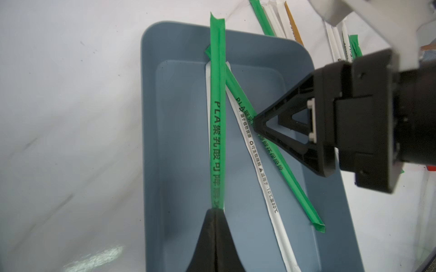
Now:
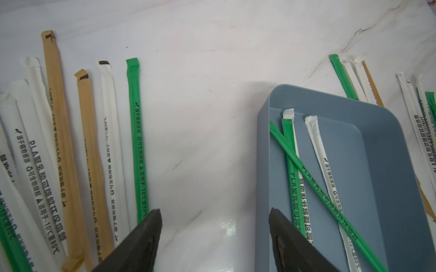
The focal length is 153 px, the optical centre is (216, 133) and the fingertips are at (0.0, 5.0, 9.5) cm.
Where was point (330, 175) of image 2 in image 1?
[245, 125]
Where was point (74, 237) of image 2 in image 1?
out of view
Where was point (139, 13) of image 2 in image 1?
out of view
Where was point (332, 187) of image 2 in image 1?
[248, 137]
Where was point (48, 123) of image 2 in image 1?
out of view
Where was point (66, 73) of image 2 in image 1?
out of view
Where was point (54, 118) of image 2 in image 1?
out of view
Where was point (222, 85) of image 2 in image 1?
[102, 35]
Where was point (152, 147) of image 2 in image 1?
out of view
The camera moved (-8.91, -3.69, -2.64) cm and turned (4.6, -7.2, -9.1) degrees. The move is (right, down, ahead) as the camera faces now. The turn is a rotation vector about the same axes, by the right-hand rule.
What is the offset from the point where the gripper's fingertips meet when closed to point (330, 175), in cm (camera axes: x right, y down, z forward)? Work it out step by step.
In image 1: (245, 125)
Lens distortion: small
With the camera's turn undone = (245, 125) rotated by (-4.6, 7.2, 9.1) degrees = (265, 144)
Parallax in x = 265 − 330 = -65 px
Pixels from centre = 265 − 216 = 49 px
Depth = (focal length × move right − pixels from centre × move ahead) / parallax = (153 × (-8.91) − 49 × (-2.64)) / (-65) = (-1363.23 − (-129.36)) / (-65) = -1233.87 / (-65) = 19.0 cm
Right of the camera ≈ 14.2 cm
Down from the camera ≈ 5.0 cm
Offset = (right, down, depth) − fingertips = (14.2, 5.0, 19.0) − (0.0, 5.0, 9.5) = (14.2, 0.0, 9.5) cm
Between the fingers? no
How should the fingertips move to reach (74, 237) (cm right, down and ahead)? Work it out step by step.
In image 1: out of view, so can't triangulate
Depth by eye ≈ 12.5 cm
Right of the camera ≈ -11.7 cm
Down from the camera ≈ 8.0 cm
Offset = (right, down, depth) − fingertips = (-11.7, 8.0, 12.5) − (0.0, 5.0, 9.5) = (-11.7, 3.0, 3.0) cm
Between the fingers? no
